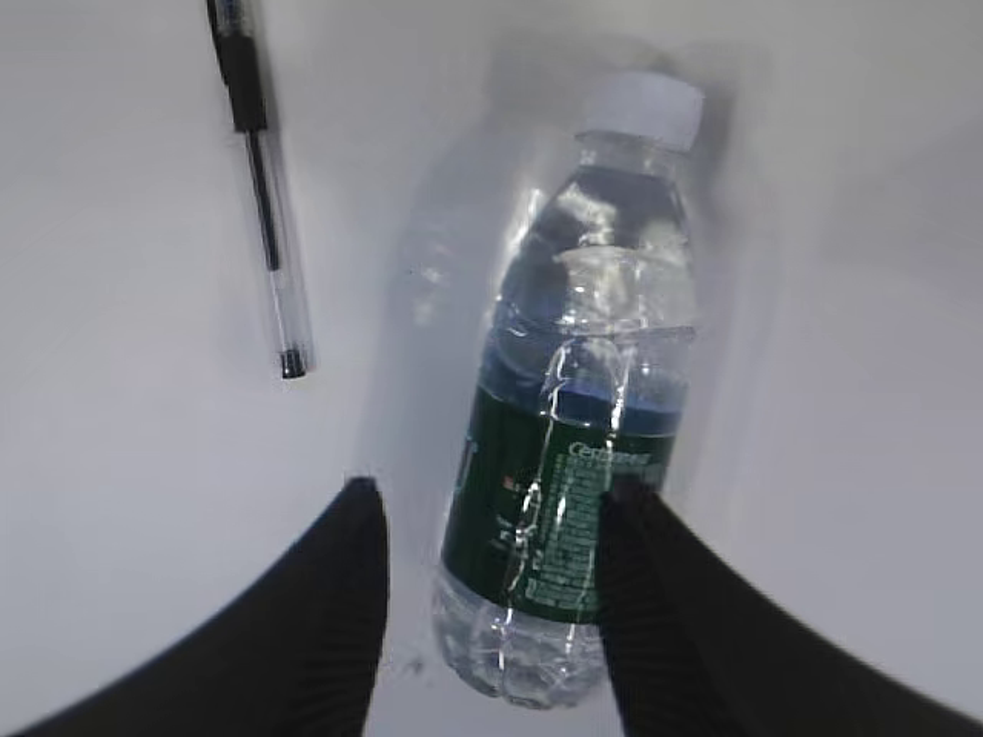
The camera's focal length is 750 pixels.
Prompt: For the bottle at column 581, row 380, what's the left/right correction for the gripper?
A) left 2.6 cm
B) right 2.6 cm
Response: B) right 2.6 cm

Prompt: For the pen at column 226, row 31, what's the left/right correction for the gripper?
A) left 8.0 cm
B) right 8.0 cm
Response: A) left 8.0 cm

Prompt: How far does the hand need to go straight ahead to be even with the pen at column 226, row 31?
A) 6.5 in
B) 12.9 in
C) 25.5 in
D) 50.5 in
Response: A) 6.5 in

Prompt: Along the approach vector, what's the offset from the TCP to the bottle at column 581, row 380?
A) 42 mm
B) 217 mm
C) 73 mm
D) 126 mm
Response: C) 73 mm

